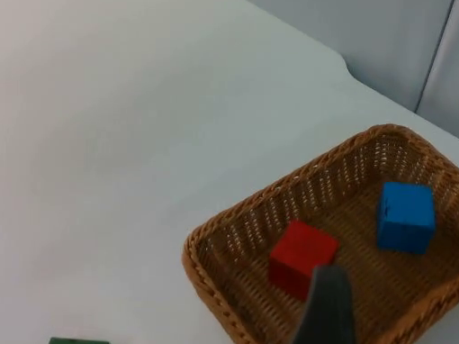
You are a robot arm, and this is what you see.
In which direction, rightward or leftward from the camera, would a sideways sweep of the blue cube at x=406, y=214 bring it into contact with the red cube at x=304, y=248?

leftward

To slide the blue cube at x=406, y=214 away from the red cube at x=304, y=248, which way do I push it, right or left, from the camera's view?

right

